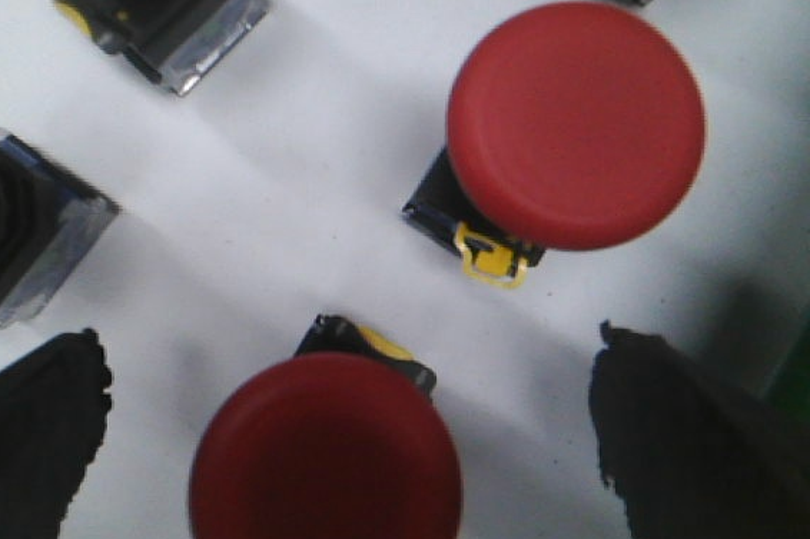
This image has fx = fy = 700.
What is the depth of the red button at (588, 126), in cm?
10.2
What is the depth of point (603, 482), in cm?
16.8
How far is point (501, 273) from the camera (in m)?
0.140
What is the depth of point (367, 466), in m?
0.098
